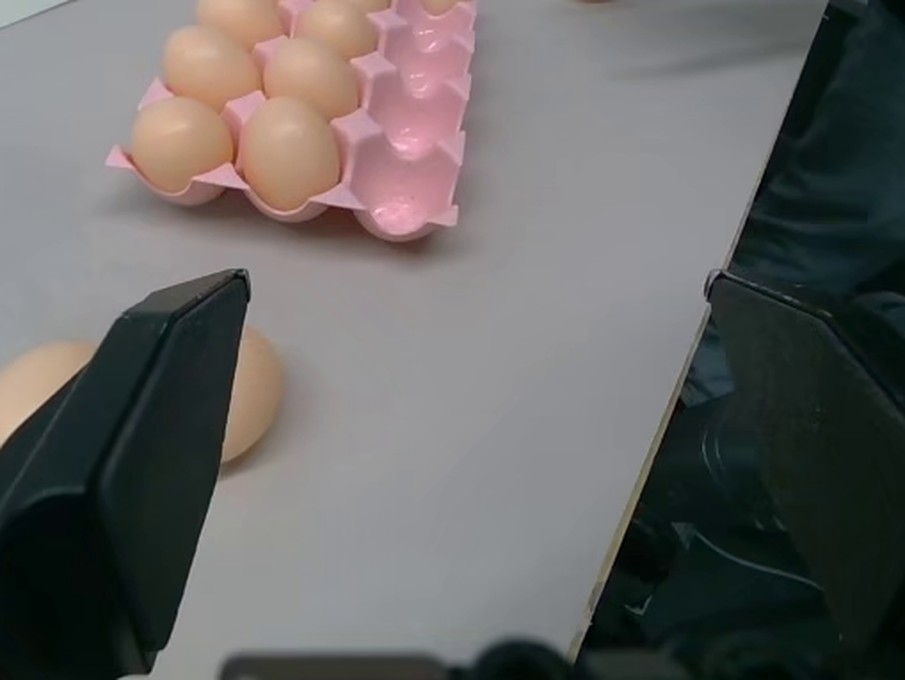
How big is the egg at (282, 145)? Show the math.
Actual span ≈ 3.9 cm
Opposite edges: (259, 107), (313, 195)
Span in the image = √((313 − 259)² + (195 − 107)²) = 103 px
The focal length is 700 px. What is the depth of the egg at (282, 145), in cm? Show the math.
Depth = focal length × actual span / span in the image = 700 × 3.9 / 103 = 26.5 cm
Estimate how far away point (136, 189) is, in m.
0.28
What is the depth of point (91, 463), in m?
0.06
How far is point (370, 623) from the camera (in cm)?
17.7
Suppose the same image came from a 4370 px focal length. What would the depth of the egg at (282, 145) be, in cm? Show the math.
Depth = focal length × actual span / span in the image = 4370 × 3.9 / 103 = 165.5 cm
